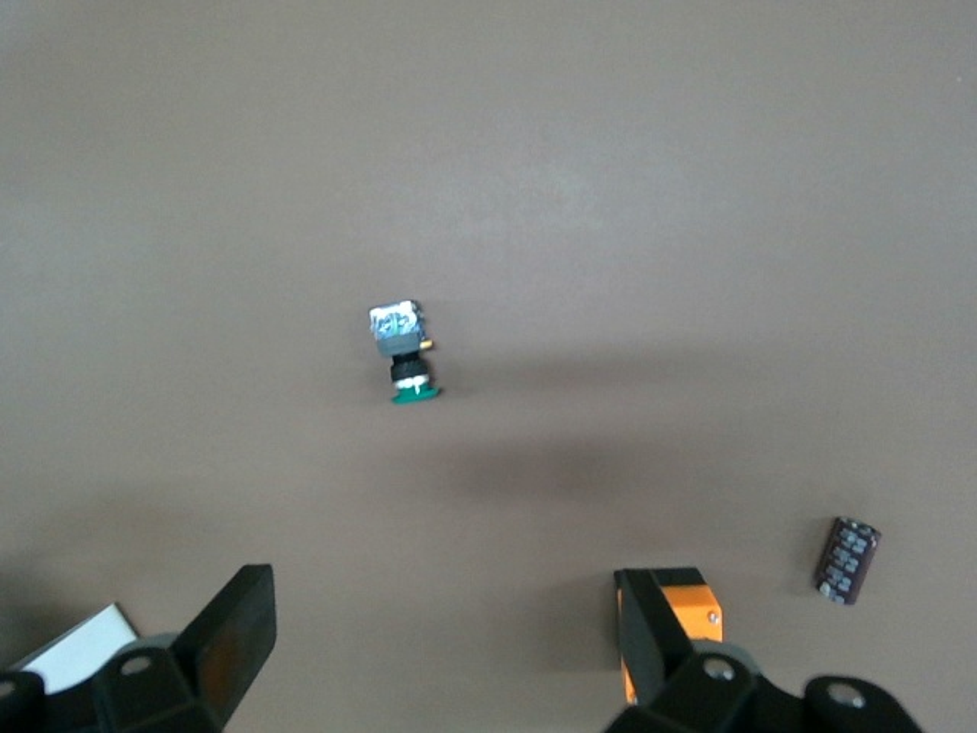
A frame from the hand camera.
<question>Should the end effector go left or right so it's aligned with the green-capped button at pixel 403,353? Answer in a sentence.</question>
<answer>In this image, the green-capped button at pixel 403,353 sits on the gripper's left.</answer>
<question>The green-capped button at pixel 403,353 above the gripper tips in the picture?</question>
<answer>Yes.</answer>
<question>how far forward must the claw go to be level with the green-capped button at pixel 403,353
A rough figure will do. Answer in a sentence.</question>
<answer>Only counting the approach direction, the green-capped button at pixel 403,353 is forward of the fingertip plane by 30 centimeters.</answer>
